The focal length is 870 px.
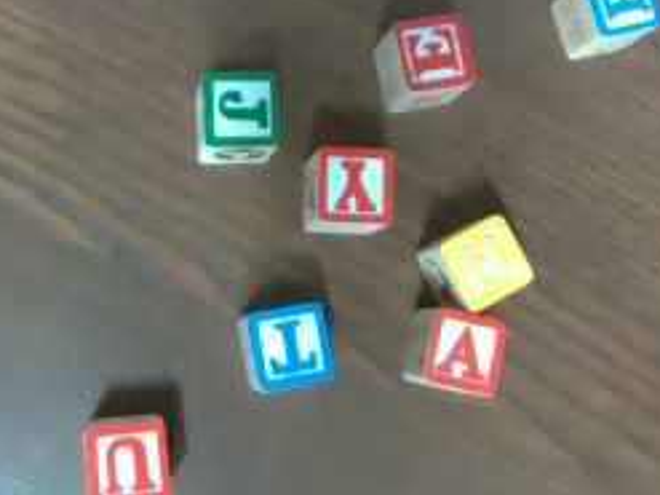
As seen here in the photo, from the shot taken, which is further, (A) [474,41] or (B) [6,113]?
(A) [474,41]

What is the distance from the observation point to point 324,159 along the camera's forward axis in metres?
0.344

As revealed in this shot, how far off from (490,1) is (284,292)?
0.532ft

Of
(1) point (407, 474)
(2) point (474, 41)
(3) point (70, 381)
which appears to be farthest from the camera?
(2) point (474, 41)

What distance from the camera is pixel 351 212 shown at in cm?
34.4

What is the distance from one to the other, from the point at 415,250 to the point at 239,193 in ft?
0.261

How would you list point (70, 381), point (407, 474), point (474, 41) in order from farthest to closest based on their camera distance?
point (474, 41) → point (407, 474) → point (70, 381)

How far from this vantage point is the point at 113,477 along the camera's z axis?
0.312 m

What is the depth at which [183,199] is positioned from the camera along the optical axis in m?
0.360

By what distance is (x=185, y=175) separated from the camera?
0.361m

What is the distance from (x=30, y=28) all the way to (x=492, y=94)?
203mm

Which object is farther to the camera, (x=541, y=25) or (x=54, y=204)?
(x=541, y=25)

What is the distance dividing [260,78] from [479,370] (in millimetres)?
143

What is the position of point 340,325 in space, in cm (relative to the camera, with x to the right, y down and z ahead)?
(0.3, 3.3, 36.9)

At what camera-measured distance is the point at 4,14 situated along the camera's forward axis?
0.352m

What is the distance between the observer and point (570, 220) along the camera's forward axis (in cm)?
39.7

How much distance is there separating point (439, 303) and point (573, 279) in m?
0.062

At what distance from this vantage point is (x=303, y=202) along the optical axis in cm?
37.1

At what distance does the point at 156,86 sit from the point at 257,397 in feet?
0.449

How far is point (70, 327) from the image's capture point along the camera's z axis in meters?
0.344

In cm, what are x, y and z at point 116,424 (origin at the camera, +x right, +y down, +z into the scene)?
(-8.0, 6.5, 31.5)

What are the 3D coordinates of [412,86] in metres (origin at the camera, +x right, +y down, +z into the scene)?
(0.032, -0.064, 0.356)

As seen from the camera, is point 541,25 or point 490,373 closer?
point 490,373
